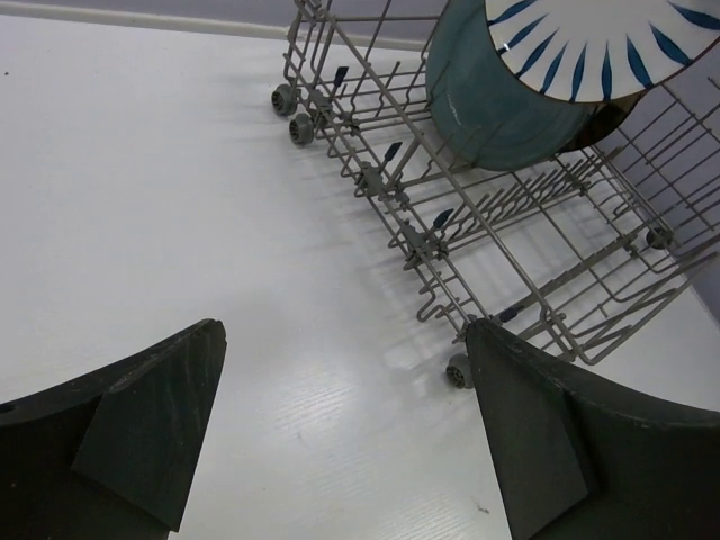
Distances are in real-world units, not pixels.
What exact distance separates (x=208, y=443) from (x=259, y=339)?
9.6 centimetres

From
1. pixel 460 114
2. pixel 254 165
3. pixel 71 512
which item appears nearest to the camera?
pixel 71 512

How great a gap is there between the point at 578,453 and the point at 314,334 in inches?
13.93

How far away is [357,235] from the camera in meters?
0.492

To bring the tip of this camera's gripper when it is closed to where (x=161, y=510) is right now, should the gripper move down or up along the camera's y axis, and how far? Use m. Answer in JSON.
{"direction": "down", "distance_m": 0.039}

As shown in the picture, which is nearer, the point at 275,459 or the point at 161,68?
the point at 275,459

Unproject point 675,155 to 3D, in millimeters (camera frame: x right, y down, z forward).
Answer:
(468, -181, 652)

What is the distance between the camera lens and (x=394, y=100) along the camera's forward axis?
15.35 inches

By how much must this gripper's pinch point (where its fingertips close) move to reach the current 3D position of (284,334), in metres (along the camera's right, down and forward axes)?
(-0.067, 0.038, 0.257)

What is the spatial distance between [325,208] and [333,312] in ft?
0.413

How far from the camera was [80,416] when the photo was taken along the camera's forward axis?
0.244 feet

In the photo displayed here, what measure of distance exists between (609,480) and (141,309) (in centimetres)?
37.7

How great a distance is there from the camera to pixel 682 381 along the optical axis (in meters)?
0.579

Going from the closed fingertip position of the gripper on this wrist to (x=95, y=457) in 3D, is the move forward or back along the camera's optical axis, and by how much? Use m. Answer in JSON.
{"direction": "back", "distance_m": 0.071}

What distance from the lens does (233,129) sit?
19.62 inches

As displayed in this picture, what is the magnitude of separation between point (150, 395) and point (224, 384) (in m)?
0.283

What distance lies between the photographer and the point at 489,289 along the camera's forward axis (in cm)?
52.6

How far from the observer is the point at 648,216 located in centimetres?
69.6

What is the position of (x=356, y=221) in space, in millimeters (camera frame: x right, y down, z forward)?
(-8, -63, 502)

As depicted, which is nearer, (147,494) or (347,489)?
(147,494)

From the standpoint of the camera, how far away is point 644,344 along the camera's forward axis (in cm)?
58.6

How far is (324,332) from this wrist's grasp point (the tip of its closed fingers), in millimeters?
278

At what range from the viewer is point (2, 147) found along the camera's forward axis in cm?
39.0

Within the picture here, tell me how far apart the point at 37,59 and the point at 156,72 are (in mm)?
111

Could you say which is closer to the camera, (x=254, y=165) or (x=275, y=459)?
(x=275, y=459)

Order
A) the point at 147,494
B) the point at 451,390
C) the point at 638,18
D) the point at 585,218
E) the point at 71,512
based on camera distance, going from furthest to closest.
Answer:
the point at 585,218, the point at 451,390, the point at 638,18, the point at 147,494, the point at 71,512

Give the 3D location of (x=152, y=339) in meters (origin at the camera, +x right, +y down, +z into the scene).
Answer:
(-0.174, 0.052, 0.362)
